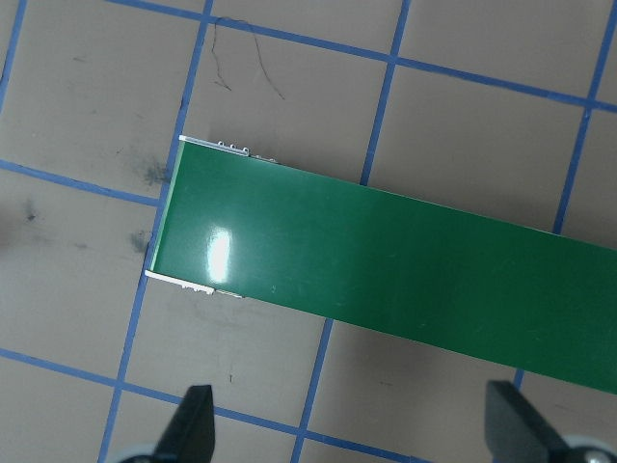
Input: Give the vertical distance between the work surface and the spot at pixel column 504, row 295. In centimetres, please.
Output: 7.4
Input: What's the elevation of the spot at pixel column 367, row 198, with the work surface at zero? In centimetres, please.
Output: 7.3
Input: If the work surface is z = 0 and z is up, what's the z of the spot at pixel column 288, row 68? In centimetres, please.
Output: 0.0
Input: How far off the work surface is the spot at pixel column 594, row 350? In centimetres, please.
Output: 7.3
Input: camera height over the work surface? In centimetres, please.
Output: 55.8
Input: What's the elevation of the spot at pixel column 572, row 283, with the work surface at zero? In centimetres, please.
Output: 7.3
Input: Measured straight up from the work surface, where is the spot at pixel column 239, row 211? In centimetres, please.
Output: 7.1
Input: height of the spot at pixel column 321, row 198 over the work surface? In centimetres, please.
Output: 7.2
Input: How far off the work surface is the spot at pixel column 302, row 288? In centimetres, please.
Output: 7.3
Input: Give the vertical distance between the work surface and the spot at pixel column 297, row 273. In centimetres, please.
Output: 7.3
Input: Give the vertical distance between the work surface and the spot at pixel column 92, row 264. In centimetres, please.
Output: 0.0
